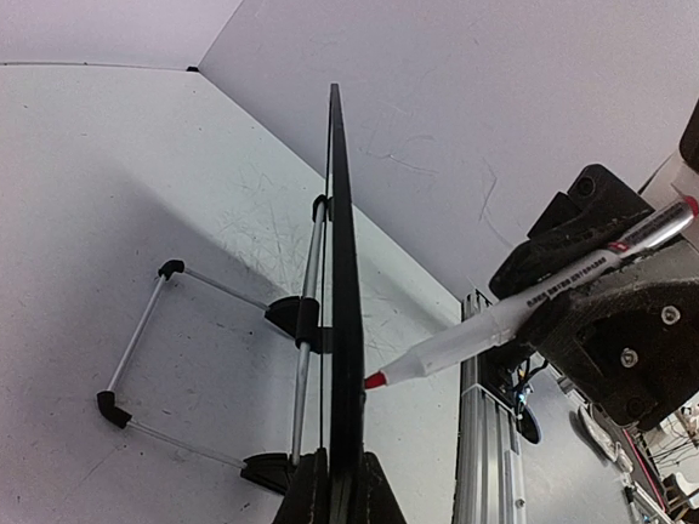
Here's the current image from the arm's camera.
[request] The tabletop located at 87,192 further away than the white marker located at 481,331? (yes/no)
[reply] Yes
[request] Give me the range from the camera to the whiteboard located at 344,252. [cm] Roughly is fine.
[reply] 10 centimetres or so.
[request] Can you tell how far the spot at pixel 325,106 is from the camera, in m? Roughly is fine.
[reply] It's about 0.76 metres away.
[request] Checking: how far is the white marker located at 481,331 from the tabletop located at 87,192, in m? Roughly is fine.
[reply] That's roughly 0.36 metres.
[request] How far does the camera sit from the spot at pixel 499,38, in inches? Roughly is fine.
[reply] Close to 25 inches.
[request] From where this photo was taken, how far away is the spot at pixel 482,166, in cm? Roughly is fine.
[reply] 72 centimetres, roughly.
